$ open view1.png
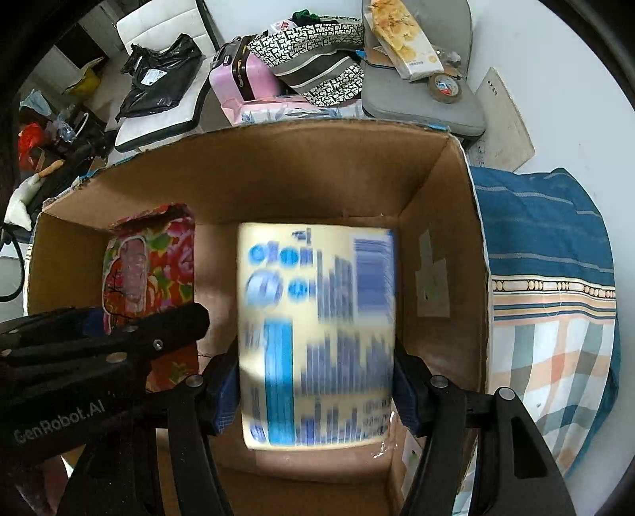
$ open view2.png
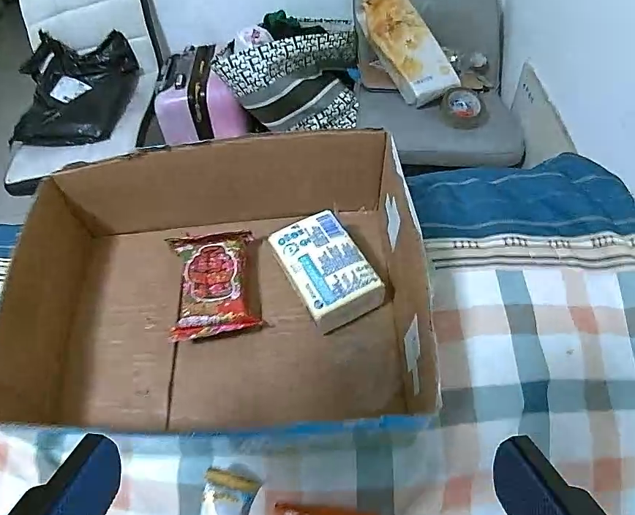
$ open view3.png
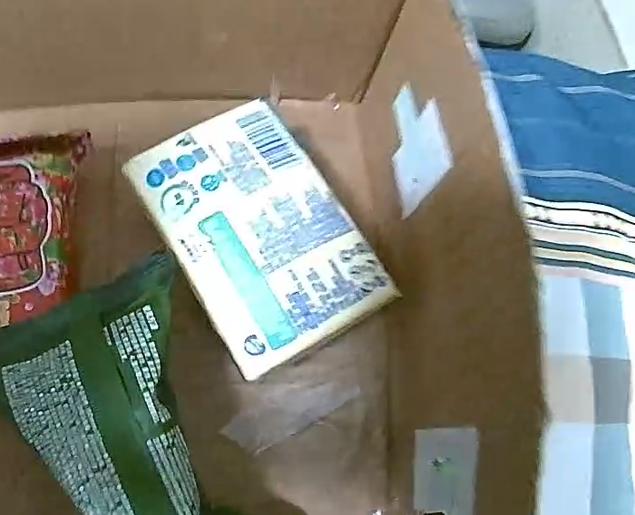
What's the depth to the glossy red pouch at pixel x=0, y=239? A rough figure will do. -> I'd say 0.20 metres.
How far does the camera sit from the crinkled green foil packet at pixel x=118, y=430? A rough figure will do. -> Around 0.15 metres.
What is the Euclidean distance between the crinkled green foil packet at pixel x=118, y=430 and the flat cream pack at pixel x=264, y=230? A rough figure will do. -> I'd say 0.08 metres.
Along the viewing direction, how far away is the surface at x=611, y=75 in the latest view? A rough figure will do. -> The depth is 0.33 metres.
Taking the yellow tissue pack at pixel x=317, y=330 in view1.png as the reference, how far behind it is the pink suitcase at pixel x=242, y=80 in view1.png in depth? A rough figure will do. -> By about 0.50 metres.
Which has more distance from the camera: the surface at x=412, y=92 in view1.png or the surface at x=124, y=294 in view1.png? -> My answer is the surface at x=412, y=92 in view1.png.
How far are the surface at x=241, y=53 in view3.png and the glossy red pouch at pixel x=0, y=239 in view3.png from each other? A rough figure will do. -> Just about 0.13 metres.
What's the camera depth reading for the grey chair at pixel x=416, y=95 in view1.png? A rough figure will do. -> Maybe 0.54 metres.
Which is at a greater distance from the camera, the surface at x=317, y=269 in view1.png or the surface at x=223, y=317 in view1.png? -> The surface at x=223, y=317 in view1.png is deeper.
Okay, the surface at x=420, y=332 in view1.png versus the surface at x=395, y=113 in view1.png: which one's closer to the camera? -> The surface at x=420, y=332 in view1.png is closer.
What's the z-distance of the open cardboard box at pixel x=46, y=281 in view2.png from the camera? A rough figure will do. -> Close to 0.37 metres.
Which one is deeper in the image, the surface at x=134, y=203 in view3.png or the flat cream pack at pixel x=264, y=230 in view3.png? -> The surface at x=134, y=203 in view3.png, I'd say.
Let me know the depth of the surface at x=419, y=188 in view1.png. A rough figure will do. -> 0.13 metres or so.
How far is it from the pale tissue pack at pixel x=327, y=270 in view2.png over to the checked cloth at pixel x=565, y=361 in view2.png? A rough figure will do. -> Estimated: 0.22 metres.
